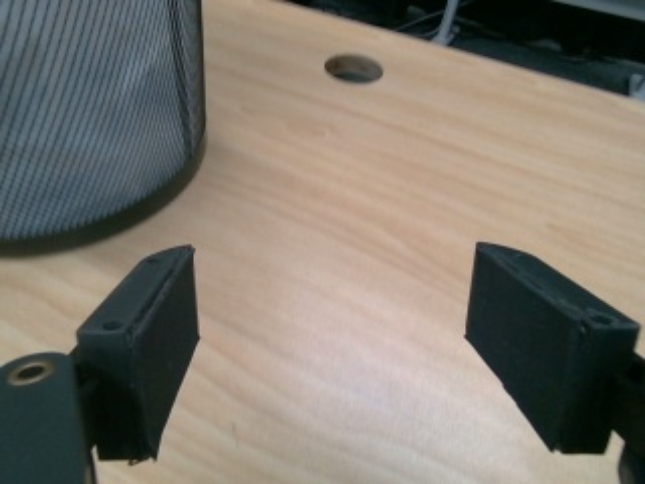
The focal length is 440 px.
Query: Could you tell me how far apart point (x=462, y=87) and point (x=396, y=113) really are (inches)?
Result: 2.9in
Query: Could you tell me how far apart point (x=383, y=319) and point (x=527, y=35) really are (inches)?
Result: 76.2in
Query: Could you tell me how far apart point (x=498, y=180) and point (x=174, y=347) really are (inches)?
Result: 10.2in
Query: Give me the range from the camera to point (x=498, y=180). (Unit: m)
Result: 0.291m
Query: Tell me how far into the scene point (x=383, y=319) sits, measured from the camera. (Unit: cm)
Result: 21.6cm
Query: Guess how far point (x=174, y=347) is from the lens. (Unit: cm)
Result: 8.3cm
